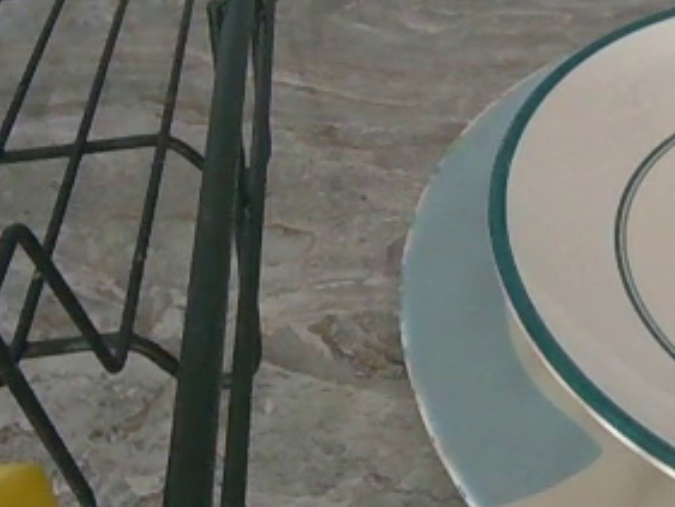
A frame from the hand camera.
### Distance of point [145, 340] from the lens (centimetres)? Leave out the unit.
27.6

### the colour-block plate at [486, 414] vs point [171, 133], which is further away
point [171, 133]

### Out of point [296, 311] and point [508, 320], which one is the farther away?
point [296, 311]

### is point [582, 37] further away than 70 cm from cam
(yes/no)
No.

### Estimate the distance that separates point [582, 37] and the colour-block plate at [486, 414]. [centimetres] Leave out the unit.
19.0

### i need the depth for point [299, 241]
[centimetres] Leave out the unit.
29.8

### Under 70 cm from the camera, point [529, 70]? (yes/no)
Yes.

